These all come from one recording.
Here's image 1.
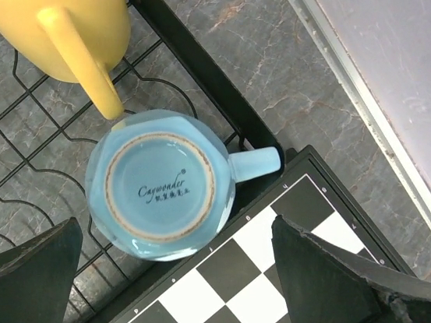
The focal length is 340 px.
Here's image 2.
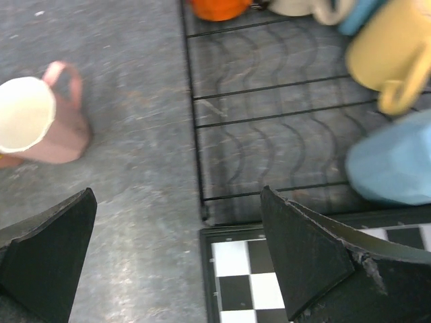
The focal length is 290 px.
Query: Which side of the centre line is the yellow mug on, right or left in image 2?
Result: Right.
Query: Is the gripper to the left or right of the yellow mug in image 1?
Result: Right.
